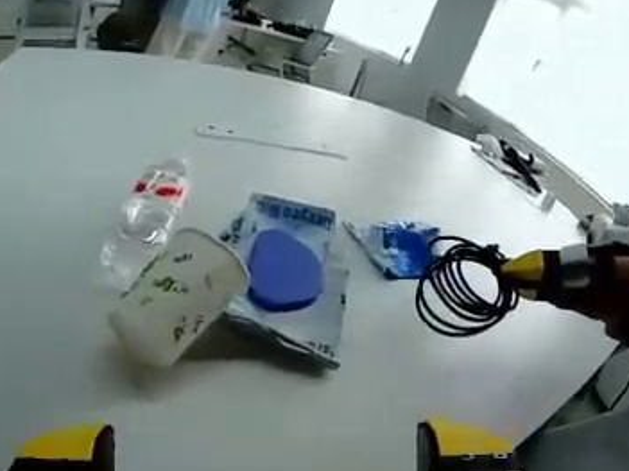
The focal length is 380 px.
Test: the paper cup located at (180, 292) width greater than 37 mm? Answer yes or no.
Yes
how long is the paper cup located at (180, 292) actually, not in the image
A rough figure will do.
93 mm
